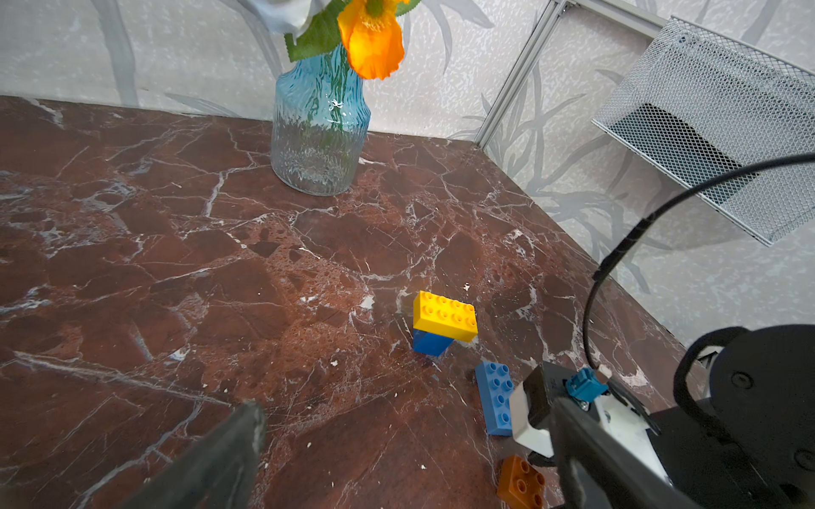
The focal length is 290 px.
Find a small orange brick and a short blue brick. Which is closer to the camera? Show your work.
Small orange brick: at (520, 486), depth ≈ 24.9 cm
Short blue brick: at (431, 342), depth ≈ 30.3 cm
Compare the depths: 24.9 < 30.3
Closer to the camera: small orange brick
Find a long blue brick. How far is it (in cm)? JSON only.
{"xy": [496, 396], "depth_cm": 29.1}
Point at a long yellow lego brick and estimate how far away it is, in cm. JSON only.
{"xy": [445, 315], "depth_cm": 28.5}
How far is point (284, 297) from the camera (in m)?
0.296
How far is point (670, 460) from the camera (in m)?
0.176
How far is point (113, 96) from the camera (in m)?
0.399
